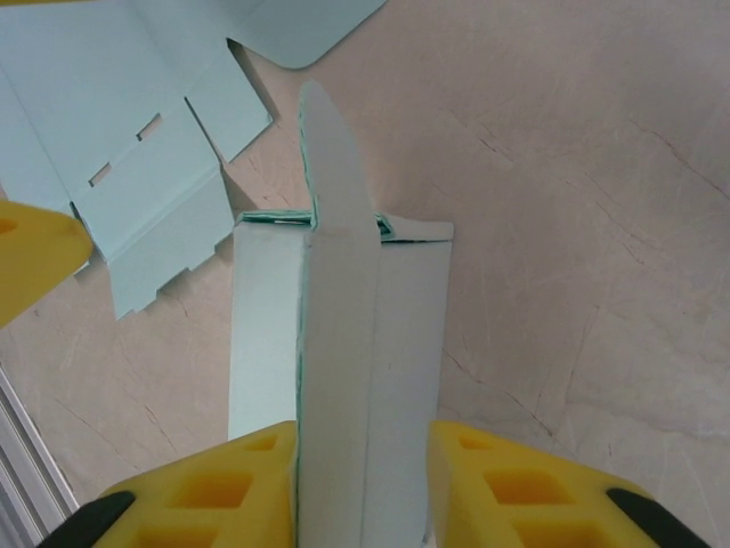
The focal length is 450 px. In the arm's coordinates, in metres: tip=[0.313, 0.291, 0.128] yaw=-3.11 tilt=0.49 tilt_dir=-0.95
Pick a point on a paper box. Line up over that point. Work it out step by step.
Paper box: pixel (340, 284)
Spot straight below the gripper: (366, 444)
Offset right in the image ≈ -0.002 m
Offset up in the image ≈ 0.033 m
Image right, in the arm's axes = (cos(yaw), sin(yaw)) = (cos(-3.11), sin(-3.11)) = (-1.000, -0.032)
Image up, in the arm's axes = (-sin(yaw), cos(yaw)) = (0.032, -1.000)
Move = offset right × image right + offset up × image up = -0.002 × (-1.000, -0.032) + 0.033 × (0.032, -1.000) = (0.003, -0.033) m
Goal = tip + move = (0.313, 0.291) + (0.003, -0.033) = (0.316, 0.258) m
Length of the move = √(0.003² + (-0.033)²) = 0.033 m
Lined up to begin with (within 0.02 m)? 0.033 ≥ 0.02, so no
